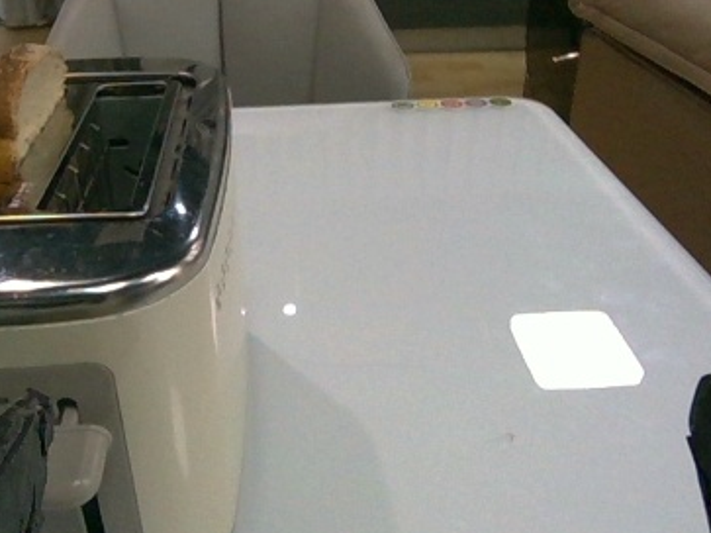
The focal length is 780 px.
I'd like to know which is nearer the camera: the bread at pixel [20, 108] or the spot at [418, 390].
the bread at pixel [20, 108]
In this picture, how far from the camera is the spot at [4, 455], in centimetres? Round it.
8 cm
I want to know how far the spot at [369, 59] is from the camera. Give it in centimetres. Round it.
98 cm
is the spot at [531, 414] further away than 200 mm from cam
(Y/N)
Y
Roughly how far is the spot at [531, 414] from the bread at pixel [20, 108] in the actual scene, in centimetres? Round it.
34 cm
